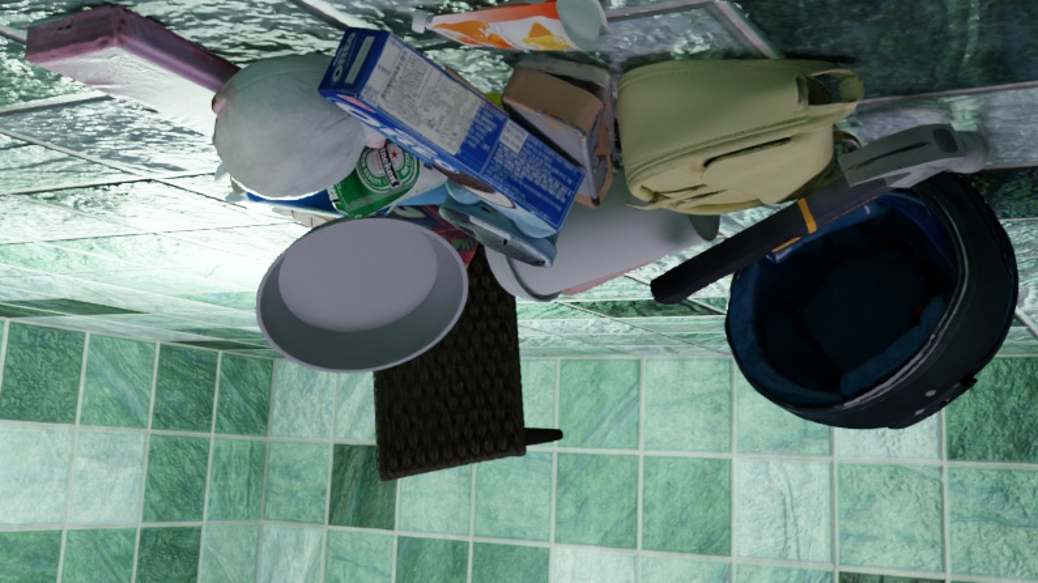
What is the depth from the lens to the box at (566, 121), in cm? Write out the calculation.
Edge pixels: (515, 64), (609, 190)
Actual size across the view ~ 12.8 cm
Apparent size = sqrt((609 - 515)**2 + (190 - 64)**2) = 157 px
Focal length ~ 1200 px
Distance from the camera = focal length * actual size / apparent size = 1200 * 12.8 / 157 = 97.8 cm
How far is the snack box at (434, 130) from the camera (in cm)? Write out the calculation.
Edge pixels: (334, 52), (570, 207)
Actual size across the view ~ 21.1 cm
Apparent size = sqrt((570 - 334)**2 + (207 - 52)**2) = 282 px
Distance from the camera = focal length * actual size / apparent size = 1200 * 21.1 / 282 = 89.8 cm
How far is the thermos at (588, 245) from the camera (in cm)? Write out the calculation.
Edge pixels: (511, 294), (712, 215)
Actual size across the view ~ 21.9 cm
Apparent size = sqrt((712 - 511)**2 + (294 - 215)**2) = 216 px
Distance from the camera = focal length * actual size / apparent size = 1200 * 21.9 / 216 = 121.7 cm
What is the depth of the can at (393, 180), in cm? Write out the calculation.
Edge pixels: (334, 207), (429, 165)
Actual size across the view ~ 8.6 cm
Apparent size = sqrt((429 - 334)**2 + (207 - 165)**2) = 104 px
Distance from the camera = focal length * actual size / apparent size = 1200 * 8.6 / 104 = 99.2 cm
